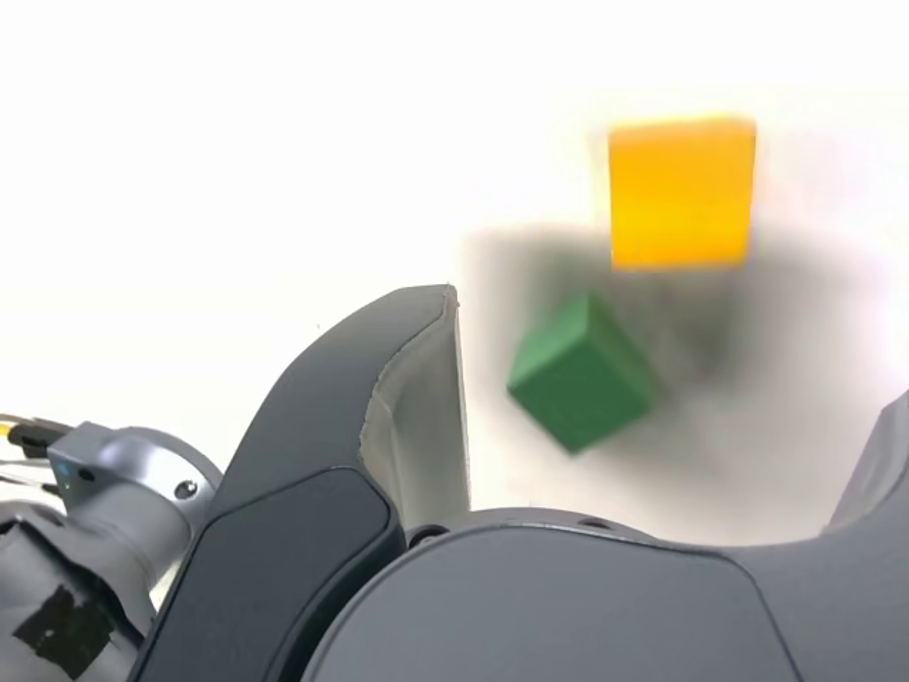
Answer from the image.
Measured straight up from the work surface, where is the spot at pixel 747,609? 17.9 centimetres
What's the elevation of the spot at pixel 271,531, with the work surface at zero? 17.6 centimetres
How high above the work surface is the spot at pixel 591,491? 0.0 centimetres
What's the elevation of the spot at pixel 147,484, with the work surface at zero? 2.5 centimetres
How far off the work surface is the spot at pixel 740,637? 18.2 centimetres
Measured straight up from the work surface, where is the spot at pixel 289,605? 18.4 centimetres
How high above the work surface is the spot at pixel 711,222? 4.0 centimetres
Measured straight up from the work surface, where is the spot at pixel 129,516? 4.5 centimetres
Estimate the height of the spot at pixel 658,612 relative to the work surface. 18.1 centimetres
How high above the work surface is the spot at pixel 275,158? 0.0 centimetres
